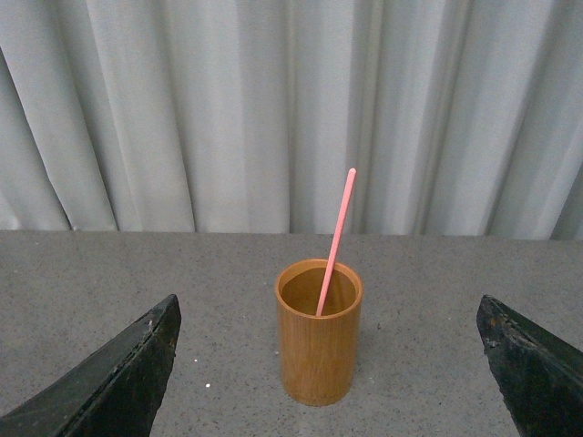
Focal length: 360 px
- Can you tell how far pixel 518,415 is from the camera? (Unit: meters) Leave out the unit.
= 0.084
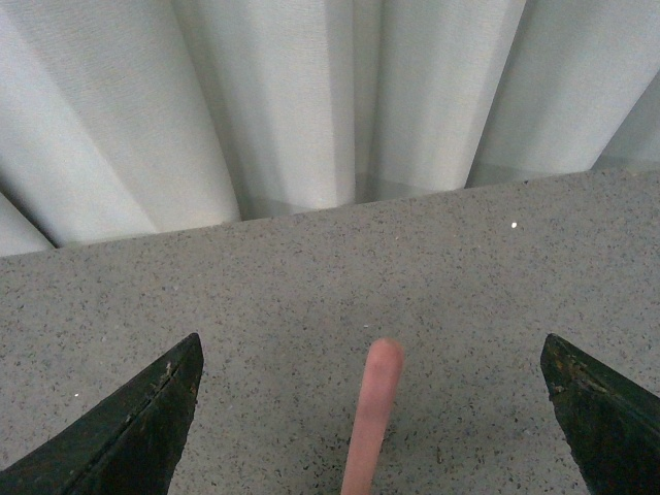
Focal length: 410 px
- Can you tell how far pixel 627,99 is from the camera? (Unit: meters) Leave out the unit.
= 0.331
